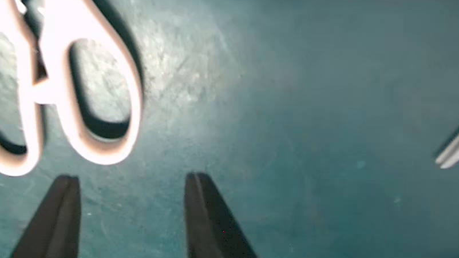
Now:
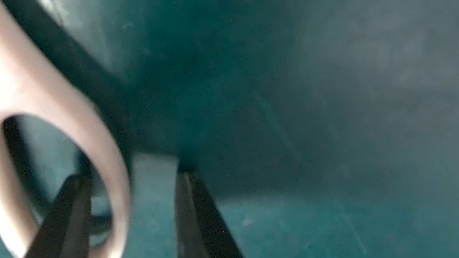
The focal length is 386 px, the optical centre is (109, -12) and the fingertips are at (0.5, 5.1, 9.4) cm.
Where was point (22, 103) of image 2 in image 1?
[87, 33]
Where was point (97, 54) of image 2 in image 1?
[127, 8]
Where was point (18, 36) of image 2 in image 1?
out of view
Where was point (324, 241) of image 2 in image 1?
[266, 139]
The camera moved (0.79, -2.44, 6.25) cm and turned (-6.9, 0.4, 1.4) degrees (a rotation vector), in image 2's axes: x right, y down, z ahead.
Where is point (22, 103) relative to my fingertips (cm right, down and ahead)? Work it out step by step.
Match in image 1: (87, 33)
Lens distortion: small
Without the rotation = (87, 33) rotated by (6.9, -0.4, -1.4) degrees = (85, -13)
Shift in y = -13 - 103 = -116 px
Pixels from centre = -13 - (-12) = -1 px
Depth = (focal length * move down - pixels from centre * move ahead) / shift = (386 * (-2.44) - (-1) * 6.25) / (-116) = (-941.84 - (-6.25)) / (-116) = -935.59 / (-116) = 8.1 cm
Right of the camera ~ -1.8 cm
Down from the camera ~ 2.2 cm
From the fingertips = (right, down, depth) - fingertips = (-1.8, 2.2, 8.1) - (0.5, 5.1, 9.4) = (-2.3, -2.9, -1.3) cm
Between the fingers? no
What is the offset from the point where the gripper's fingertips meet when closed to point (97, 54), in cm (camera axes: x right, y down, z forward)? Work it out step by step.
Match in image 1: (127, 8)
Lens distortion: small
Without the rotation = (127, 8) rotated by (6.9, -0.4, -1.4) degrees = (124, -39)
Shift in y = -39 - 54 = -93 px
Pixels from centre = -39 - (-12) = -27 px
Depth = (focal length * move down - pixels from centre * move ahead) / shift = (386 * (-2.44) - (-27) * 6.25) / (-93) = (-941.84 - (-168.75)) / (-93) = -773.09 / (-93) = 8.3 cm
Right of the camera = (x - centre x) * depth / focal length = (97 - 109) * 8.3 / 386 = -0.3 cm
Down from the camera = (y - centre y) * depth / focal length = (54 - (-12)) * 8.3 / 386 = 1.4 cm
From the fingertips = (right, down, depth) - fingertips = (-0.3, 1.4, 8.3) - (0.5, 5.1, 9.4) = (-0.8, -3.7, -1.1) cm
Between the fingers? no
